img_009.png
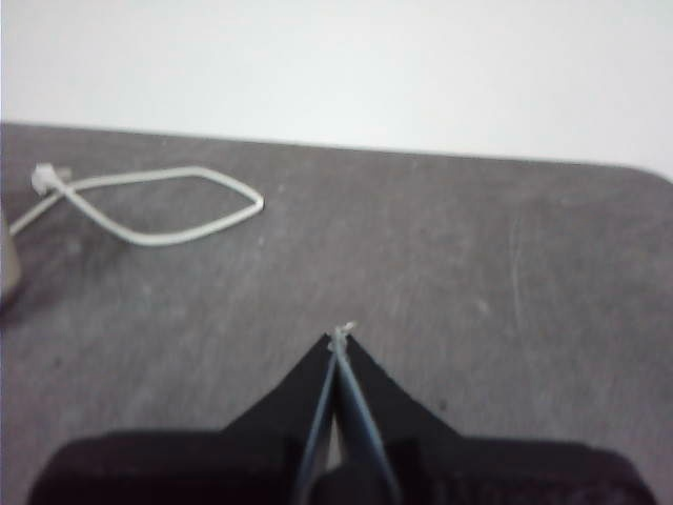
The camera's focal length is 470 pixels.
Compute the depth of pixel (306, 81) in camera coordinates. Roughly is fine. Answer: Somewhere near 71 centimeters.
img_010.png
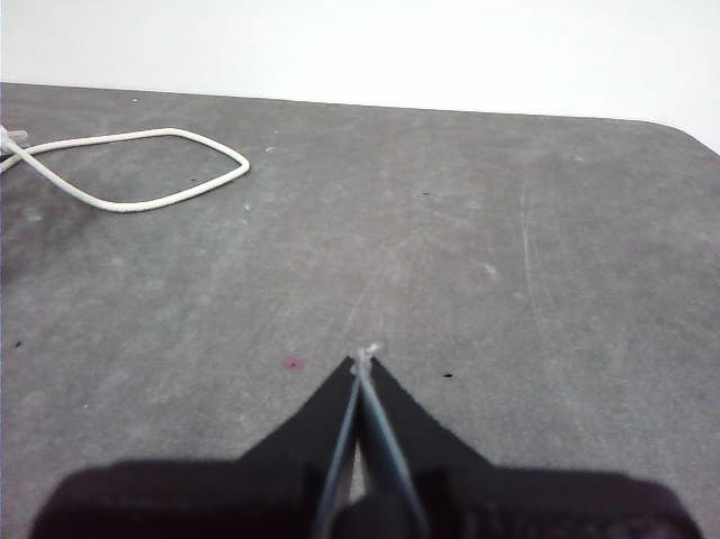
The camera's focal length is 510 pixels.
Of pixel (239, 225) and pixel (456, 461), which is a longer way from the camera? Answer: pixel (239, 225)
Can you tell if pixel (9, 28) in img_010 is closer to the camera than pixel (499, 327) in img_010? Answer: no
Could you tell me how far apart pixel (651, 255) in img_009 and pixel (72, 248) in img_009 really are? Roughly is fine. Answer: About 56 centimeters apart.
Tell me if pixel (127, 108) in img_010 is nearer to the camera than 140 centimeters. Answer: yes
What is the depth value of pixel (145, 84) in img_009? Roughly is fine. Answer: 72 centimeters.
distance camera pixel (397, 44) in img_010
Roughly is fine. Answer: Roughly 68 centimeters from the viewpoint.
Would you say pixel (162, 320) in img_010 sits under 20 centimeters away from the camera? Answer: no
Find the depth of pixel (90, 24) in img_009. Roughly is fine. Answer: The depth is 69 centimeters.
